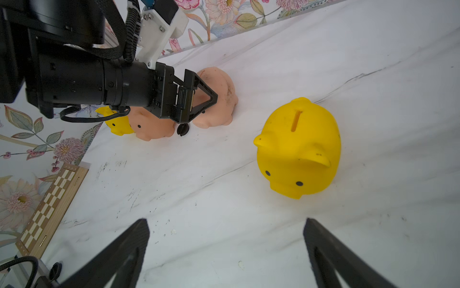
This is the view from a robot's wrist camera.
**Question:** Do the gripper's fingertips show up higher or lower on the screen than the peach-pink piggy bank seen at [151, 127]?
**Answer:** The gripper's fingertips are lower in the camera image.

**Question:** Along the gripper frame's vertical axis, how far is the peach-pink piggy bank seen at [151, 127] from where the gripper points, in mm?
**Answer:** Move the gripper 53 millimetres down.

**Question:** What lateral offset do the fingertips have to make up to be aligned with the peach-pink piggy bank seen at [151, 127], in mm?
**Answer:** I'd say 167 millimetres to the left.

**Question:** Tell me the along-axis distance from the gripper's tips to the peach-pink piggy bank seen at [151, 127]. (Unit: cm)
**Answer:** Roughly 26.7 centimetres.

